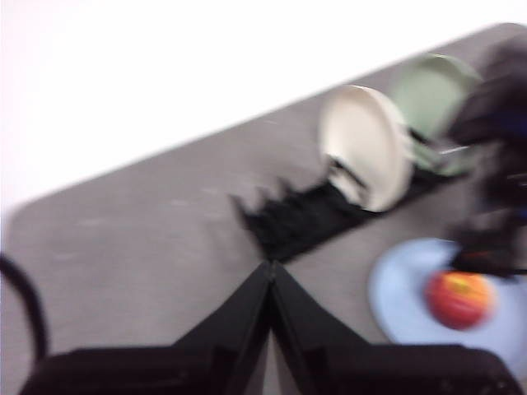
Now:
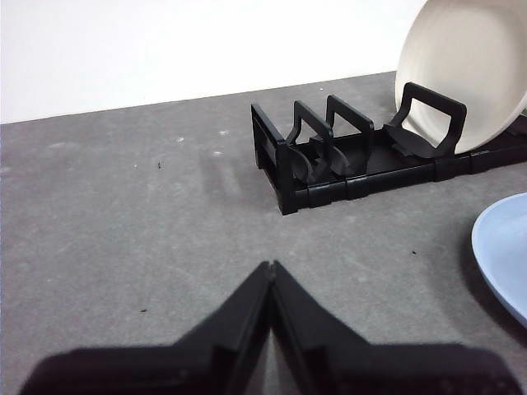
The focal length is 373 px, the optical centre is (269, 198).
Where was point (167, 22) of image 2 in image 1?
[143, 100]
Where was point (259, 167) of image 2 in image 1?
[244, 230]
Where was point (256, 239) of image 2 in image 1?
hidden
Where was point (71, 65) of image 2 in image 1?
[73, 148]
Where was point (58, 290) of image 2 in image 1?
hidden
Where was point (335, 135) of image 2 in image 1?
[291, 185]
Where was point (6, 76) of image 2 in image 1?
[23, 168]
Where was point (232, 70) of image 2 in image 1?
[202, 120]
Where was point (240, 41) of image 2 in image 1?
[203, 99]
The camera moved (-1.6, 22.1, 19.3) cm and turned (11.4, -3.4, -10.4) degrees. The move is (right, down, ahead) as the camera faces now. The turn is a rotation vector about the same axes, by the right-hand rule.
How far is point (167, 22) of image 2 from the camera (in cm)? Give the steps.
Same point in image 1: (143, 100)
Lens distortion: small
With the camera's turn undone = (143, 100) rotated by (-11.4, 3.4, 10.4) degrees = (183, 159)
Shift in y = 159 - 22 = 137 px
Pixels from centre = 159 - 198 = -39 px
Depth = (focal length * move down - pixels from centre * move ahead) / shift = (373 * 22.1 - (-39) * 19.3) / 137 = (8243.3 - (-752.7)) / 137 = 8996 / 137 = 65.7 cm
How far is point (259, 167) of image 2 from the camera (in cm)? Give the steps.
Same point in image 1: (244, 230)
Lens distortion: small
With the camera's turn undone = (244, 230) rotated by (-11.4, 3.4, 10.4) degrees = (253, 303)
Shift in y = 303 - 167 = 136 px
Pixels from centre = 303 - 198 = 105 px
Depth = (focal length * move down - pixels from centre * move ahead) / shift = (373 * 22.1 - 105 * 19.3) / 136 = (8243.3 - 2026.5) / 136 = 6216.8 / 136 = 45.7 cm
